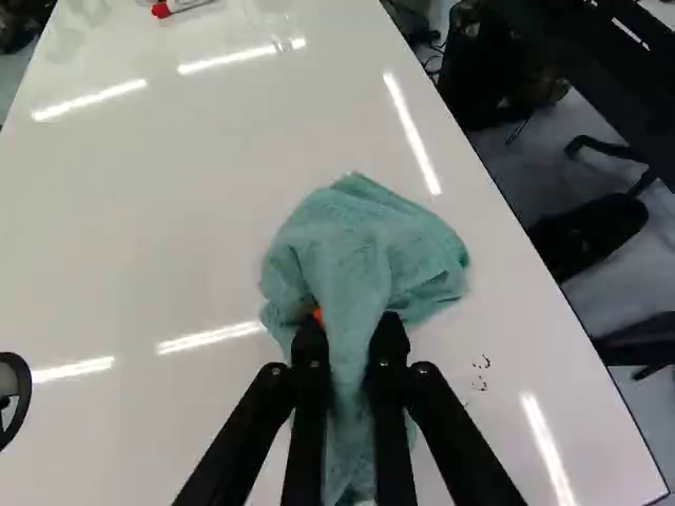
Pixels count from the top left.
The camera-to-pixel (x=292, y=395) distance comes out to 123 millimetres.
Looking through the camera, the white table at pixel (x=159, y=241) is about 245 millimetres away.
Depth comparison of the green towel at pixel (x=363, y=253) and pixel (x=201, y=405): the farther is pixel (x=201, y=405).
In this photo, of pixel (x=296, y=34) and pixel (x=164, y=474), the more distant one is pixel (x=296, y=34).
